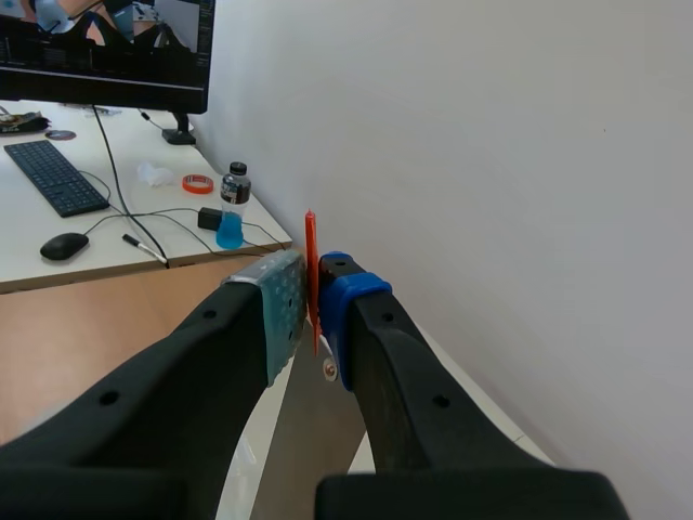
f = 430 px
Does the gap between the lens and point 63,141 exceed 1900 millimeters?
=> no
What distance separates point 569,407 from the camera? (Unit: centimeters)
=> about 65.6 centimeters
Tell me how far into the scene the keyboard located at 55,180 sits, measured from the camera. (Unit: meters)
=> about 1.109 meters
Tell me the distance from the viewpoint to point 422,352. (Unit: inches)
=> about 3.1 inches
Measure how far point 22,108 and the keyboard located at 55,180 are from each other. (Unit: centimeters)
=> about 50.6 centimeters
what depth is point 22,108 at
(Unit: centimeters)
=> about 138.6 centimeters
